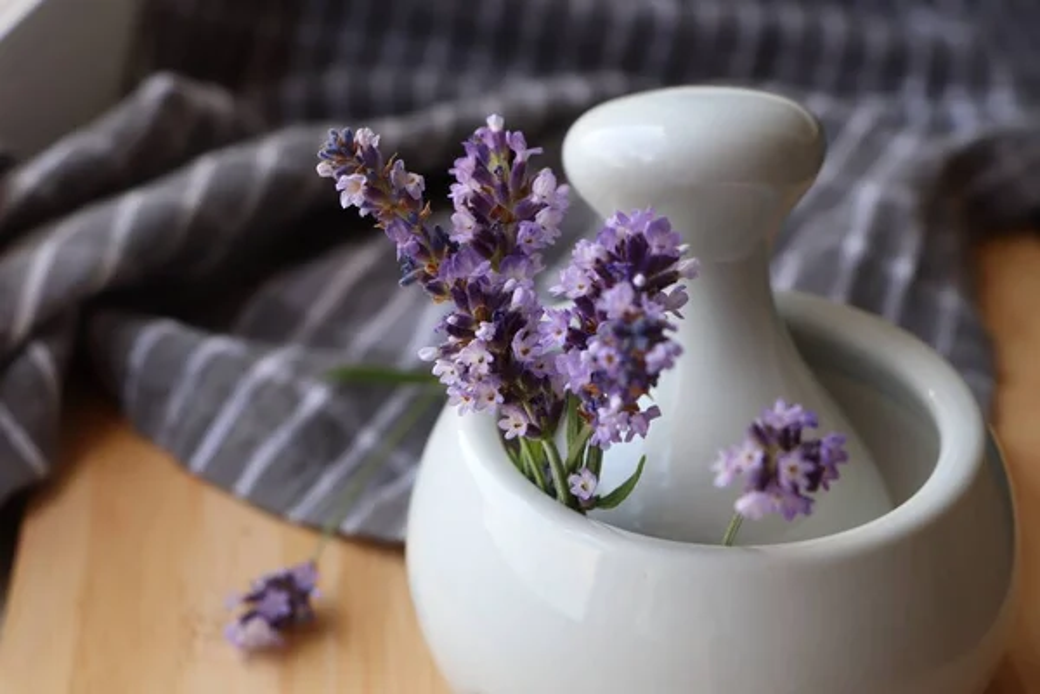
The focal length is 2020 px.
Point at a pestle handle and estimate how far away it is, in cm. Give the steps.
Position in the image: (699, 160)
Edges: (564, 153), (820, 167)
Size in pixels = √((820 - 564)² + (167 - 153)²) = 256 px
Actual size ≈ 4.0 cm
Depth = focal length × actual size / size in pixels = 2020 × 4.0 / 256 = 31.6 cm
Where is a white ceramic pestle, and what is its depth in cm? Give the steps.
Position in the image: (727, 306)
Edges: (689, 87), (751, 542)
Size in pixels = √((751 - 689)² + (542 - 87)²) = 459 px
Actual size ≈ 7.3 cm
Depth = focal length × actual size / size in pixels = 2020 × 7.3 / 459 = 32.1 cm
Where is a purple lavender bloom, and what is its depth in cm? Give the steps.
Position in the image: (619, 321)
Edges: (600, 446), (638, 210)
Size in pixels = √((638 - 600)² + (446 - 210)²) = 239 px
Actual size ≈ 3.1 cm
Depth = focal length × actual size / size in pixels = 2020 × 3.1 / 239 = 26.2 cm
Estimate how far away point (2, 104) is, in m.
0.489
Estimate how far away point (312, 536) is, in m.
0.417
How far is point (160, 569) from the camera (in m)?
0.407
